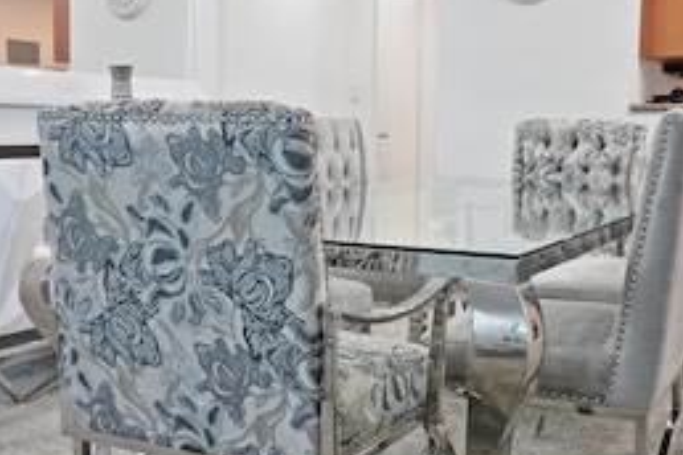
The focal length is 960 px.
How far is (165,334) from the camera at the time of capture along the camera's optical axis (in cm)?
152

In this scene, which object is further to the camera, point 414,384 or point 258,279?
point 414,384

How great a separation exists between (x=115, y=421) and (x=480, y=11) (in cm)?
382

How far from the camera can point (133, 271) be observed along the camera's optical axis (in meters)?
1.52

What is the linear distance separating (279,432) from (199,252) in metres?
0.30

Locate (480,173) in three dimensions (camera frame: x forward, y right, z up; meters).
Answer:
(5.00, 0.73, 0.28)

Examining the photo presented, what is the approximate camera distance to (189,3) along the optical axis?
15.1ft

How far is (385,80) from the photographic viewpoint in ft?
21.3

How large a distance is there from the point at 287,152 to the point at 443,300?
60 centimetres

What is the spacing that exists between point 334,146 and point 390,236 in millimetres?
1661

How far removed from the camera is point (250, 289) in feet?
4.65

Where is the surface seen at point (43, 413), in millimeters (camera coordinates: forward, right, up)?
(3065, -944, -595)

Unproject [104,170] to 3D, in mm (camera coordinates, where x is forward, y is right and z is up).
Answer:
(1494, -364, 87)

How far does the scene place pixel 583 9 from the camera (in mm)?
4718

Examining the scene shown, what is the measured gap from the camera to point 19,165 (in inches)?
126

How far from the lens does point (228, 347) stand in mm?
1464

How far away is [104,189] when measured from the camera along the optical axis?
1504mm

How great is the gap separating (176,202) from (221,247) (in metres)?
0.10

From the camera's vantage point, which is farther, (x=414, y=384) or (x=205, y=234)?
(x=414, y=384)

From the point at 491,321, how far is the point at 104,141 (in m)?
0.68
